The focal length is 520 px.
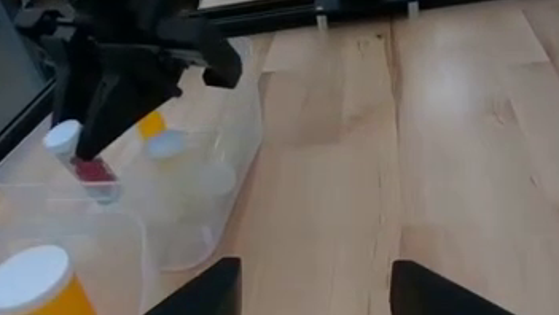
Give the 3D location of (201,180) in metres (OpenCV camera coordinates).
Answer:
(-0.056, 0.017, 0.374)

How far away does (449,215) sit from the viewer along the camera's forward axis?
339 mm

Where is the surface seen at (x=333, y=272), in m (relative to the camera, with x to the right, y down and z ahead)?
(0.034, 0.073, 0.320)

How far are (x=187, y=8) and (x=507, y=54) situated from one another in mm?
304

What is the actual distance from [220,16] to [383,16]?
0.725 feet

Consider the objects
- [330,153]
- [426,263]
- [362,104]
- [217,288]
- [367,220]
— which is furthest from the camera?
[362,104]

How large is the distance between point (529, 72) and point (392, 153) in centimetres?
16.0

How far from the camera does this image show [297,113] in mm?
489

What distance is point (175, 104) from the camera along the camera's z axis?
553mm

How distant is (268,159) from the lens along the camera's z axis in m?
0.436

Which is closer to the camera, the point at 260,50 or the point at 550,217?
the point at 550,217

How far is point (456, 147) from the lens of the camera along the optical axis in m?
0.397

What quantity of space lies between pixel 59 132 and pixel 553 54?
426mm

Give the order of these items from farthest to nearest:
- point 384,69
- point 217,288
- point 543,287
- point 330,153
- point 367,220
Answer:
1. point 384,69
2. point 330,153
3. point 367,220
4. point 543,287
5. point 217,288

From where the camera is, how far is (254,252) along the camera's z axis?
1.145 feet

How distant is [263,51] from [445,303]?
0.560 m

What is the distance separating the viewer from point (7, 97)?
304.8 cm

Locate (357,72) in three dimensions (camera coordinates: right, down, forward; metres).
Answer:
(0.079, -0.085, 0.529)

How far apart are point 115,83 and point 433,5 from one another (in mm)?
422

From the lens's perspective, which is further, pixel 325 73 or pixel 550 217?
pixel 325 73

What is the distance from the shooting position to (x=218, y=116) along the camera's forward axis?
0.509 metres

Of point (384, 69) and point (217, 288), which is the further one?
point (384, 69)

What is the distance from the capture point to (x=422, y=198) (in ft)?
1.174
